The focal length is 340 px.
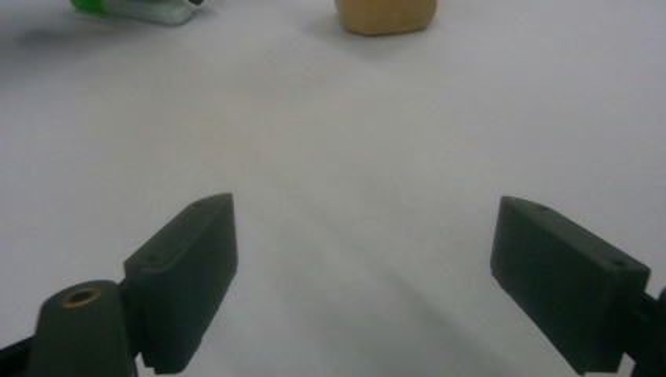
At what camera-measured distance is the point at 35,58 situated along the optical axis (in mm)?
256

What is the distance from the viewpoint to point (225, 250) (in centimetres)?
9.0

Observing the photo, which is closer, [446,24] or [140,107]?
[140,107]

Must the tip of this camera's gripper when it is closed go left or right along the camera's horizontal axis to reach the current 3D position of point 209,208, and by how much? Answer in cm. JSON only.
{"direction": "left", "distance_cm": 4.0}

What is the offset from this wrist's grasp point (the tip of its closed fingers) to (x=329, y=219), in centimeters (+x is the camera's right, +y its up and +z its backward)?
(-1.0, -0.5, -4.6)

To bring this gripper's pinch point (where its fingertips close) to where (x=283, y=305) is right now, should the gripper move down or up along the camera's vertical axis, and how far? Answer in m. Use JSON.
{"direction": "down", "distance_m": 0.037}

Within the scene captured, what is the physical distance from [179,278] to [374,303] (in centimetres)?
8.5

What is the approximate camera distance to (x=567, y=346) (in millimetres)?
73

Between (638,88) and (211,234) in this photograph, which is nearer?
(211,234)

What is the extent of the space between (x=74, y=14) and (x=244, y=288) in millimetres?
322

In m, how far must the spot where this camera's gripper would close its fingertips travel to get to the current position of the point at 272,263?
0.052

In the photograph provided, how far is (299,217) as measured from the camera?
0.521ft

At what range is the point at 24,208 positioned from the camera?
0.166 meters

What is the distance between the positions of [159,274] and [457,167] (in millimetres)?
152

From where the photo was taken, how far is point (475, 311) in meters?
0.130

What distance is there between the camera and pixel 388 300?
133 millimetres

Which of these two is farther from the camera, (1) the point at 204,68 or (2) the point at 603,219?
(1) the point at 204,68

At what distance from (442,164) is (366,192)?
0.045m

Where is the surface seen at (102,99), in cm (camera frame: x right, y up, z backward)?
(-15.0, 5.9, -22.2)

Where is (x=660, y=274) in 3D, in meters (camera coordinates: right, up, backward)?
(0.134, -0.034, -0.138)

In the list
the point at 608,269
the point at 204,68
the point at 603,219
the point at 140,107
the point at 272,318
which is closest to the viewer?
the point at 608,269

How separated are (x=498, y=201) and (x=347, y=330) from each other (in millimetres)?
94

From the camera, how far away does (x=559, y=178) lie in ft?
0.559

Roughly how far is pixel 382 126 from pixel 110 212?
0.148 metres

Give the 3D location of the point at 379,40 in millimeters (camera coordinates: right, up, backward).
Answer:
(37, 115, -262)

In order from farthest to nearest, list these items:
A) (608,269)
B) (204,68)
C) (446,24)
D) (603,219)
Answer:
(446,24)
(204,68)
(603,219)
(608,269)

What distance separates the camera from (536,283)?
0.080m
